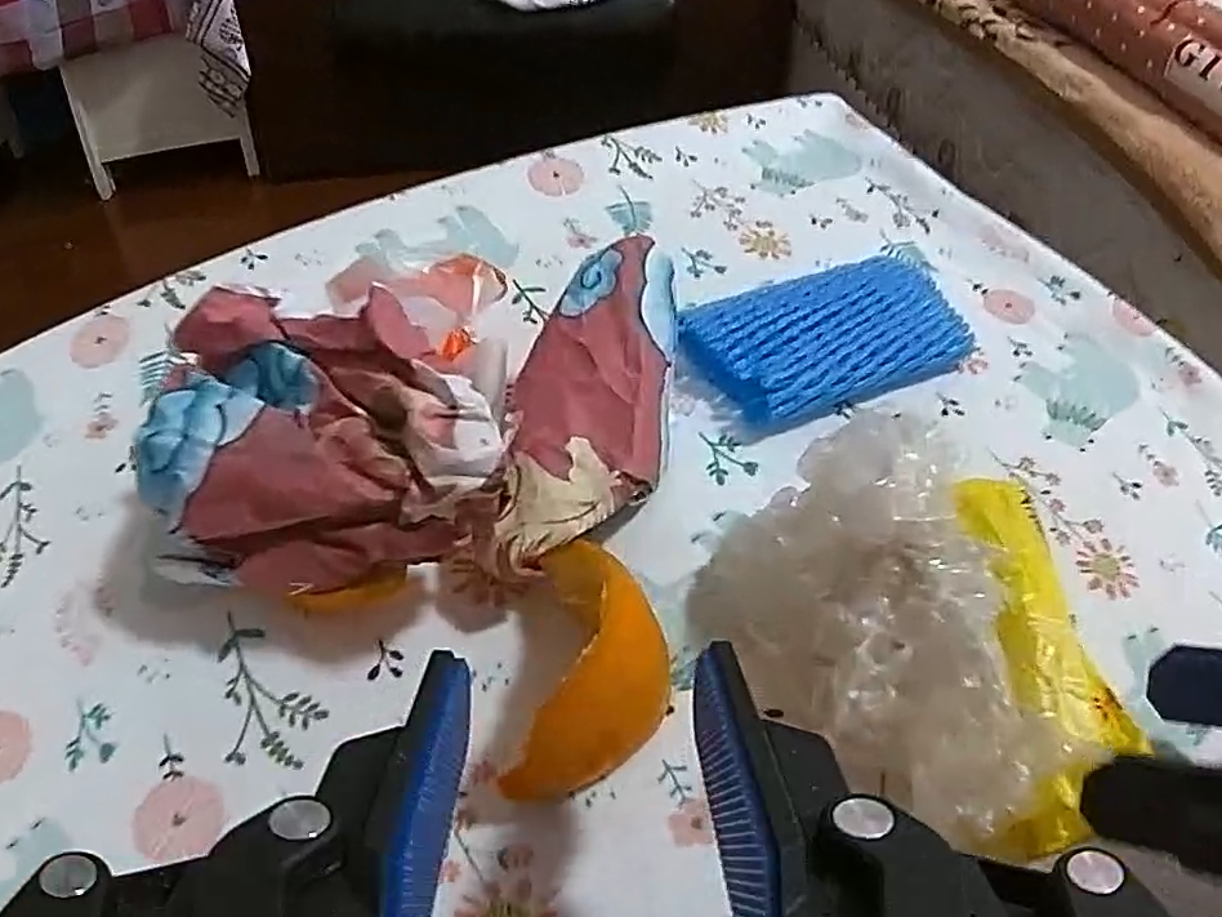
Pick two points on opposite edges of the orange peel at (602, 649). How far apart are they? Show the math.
Real size ~ 4.8 cm
Endpoints: (573, 794), (621, 563)
Size in the image = sqrt((621 - 573)**2 + (794 - 563)**2) = 236 px
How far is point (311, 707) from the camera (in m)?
0.17
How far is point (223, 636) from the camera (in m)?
0.18
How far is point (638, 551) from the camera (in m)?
0.20
